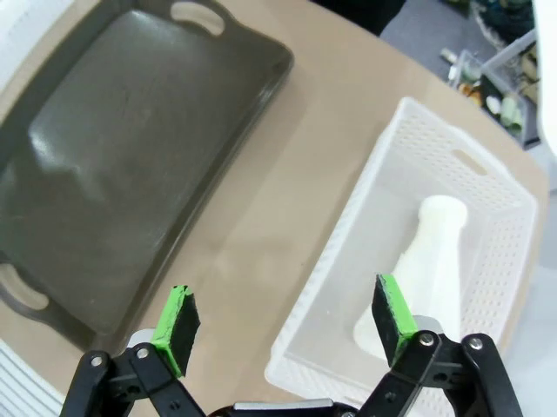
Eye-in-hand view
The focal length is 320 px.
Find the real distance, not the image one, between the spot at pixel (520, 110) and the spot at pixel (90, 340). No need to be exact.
195 centimetres

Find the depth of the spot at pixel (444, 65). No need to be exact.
144 centimetres

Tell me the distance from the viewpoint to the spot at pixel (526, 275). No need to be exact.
36 centimetres

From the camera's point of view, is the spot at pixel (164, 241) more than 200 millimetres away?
yes

